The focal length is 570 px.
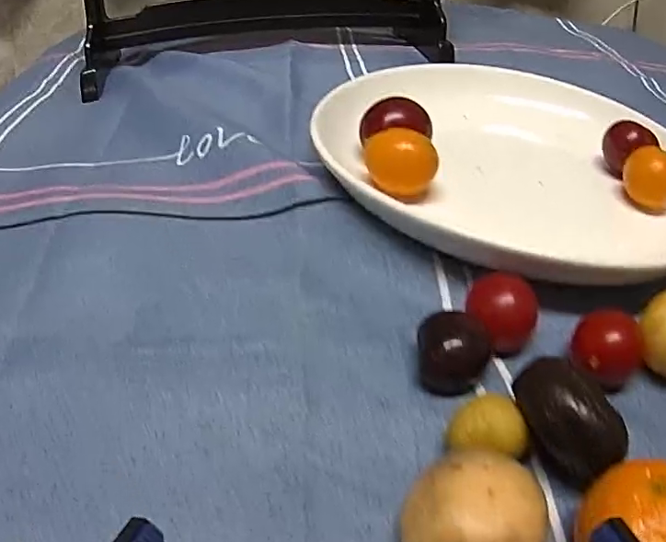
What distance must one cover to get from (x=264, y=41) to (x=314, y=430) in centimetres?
48.3

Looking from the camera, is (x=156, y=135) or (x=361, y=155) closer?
(x=361, y=155)

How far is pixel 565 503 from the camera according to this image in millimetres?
166

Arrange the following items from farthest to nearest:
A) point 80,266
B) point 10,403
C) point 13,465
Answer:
point 80,266 → point 10,403 → point 13,465

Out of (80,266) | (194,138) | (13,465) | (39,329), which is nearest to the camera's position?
(13,465)

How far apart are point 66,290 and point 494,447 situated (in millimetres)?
202

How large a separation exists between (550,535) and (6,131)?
462 millimetres

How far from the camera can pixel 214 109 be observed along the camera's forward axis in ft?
1.341

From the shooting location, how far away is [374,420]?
0.637 ft

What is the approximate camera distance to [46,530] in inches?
6.10

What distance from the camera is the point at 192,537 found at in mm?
156

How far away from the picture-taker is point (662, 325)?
0.199 metres

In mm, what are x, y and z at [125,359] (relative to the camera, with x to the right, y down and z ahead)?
(-84, 33, 217)

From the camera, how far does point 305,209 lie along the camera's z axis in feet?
0.968

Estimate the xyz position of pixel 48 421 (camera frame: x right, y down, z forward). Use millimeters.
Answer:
(-110, 53, 191)

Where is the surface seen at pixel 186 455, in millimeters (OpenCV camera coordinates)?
(-51, 61, 182)

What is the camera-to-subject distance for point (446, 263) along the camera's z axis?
262 mm

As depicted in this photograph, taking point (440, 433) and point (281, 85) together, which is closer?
point (440, 433)

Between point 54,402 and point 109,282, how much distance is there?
0.071 m

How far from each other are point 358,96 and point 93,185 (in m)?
0.180

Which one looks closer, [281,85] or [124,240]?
[124,240]

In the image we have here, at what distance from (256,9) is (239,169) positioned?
0.297 meters

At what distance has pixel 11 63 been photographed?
1111 mm
